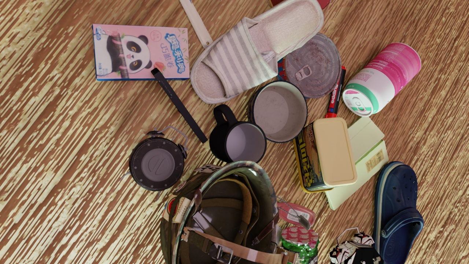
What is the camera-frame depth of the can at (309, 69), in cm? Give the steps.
Edge pixels: (278, 80), (333, 42)
Actual size parallel to the image plane ≈ 13.4 cm
Size in the image = √((333 − 278)² + (80 − 42)²) = 67 px
Focal length ≈ 340 px
Distance = focal length × actual size ÷ size in the image = 340 × 13.4 ÷ 67 = 68.0 cm
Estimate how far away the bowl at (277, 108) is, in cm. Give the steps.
Edge pixels: (277, 80), (277, 142)
Actual size parallel to the image plane ≈ 11.9 cm
Size in the image = 142 − 80 = 62 px
Distance = focal length × actual size ÷ size in the image = 340 × 11.9 ÷ 62 = 65.3 cm
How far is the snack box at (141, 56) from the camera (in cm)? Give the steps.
Edge pixels: (93, 52), (188, 51)
Actual size parallel to the image plane ≈ 16.0 cm
Size in the image = √((188 − 93)² + (52 − 51)²) = 95 px
Distance = focal length × actual size ÷ size in the image = 340 × 16.0 ÷ 95 = 57.3 cm
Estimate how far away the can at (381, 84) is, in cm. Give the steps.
Edge pixels: (349, 109), (414, 49)
Actual size parallel to the image plane ≈ 18.9 cm
Size in the image = √((414 − 349)² + (109 − 49)²) = 88 px
Distance = focal length × actual size ÷ size in the image = 340 × 18.9 ÷ 88 = 73.0 cm
